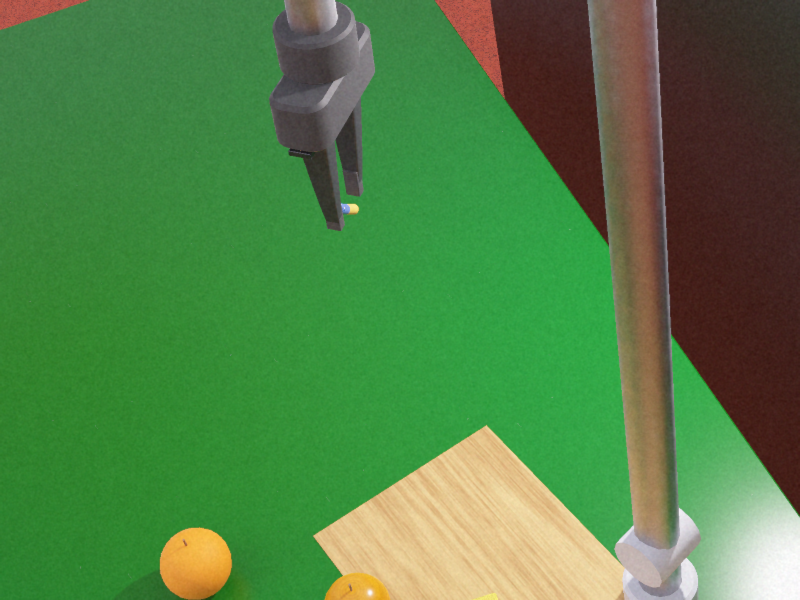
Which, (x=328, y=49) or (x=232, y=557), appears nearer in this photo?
(x=328, y=49)

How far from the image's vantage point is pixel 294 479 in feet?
4.858

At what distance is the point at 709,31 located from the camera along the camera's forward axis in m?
1.628

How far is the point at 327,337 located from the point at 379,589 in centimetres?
41.0

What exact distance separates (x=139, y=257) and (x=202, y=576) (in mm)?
581

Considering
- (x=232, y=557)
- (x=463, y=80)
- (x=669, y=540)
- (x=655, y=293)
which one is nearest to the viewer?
(x=655, y=293)

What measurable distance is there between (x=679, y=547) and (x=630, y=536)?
45 millimetres

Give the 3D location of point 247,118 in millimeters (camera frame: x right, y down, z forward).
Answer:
(-228, -271, 1972)

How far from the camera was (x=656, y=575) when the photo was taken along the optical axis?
1204 mm

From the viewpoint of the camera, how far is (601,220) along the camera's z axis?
7.811 ft

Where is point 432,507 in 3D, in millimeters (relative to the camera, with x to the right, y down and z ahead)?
(35, 223, 1420)

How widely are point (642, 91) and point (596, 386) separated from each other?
2.305 feet

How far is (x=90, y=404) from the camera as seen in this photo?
1617 millimetres

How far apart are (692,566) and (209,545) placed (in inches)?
19.17

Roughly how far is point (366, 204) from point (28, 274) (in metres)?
0.474

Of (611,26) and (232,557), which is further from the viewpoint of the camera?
(232,557)

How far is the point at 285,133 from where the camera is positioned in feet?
3.727

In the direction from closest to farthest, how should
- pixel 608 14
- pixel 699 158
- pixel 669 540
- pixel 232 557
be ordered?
pixel 608 14, pixel 669 540, pixel 232 557, pixel 699 158

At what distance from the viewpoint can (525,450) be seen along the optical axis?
145.3cm

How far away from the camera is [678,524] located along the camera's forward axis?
1.196m

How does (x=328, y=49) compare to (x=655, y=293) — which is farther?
(x=328, y=49)

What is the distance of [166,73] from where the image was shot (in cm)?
209.4

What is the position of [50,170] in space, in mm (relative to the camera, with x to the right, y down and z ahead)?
(-521, -193, 1968)
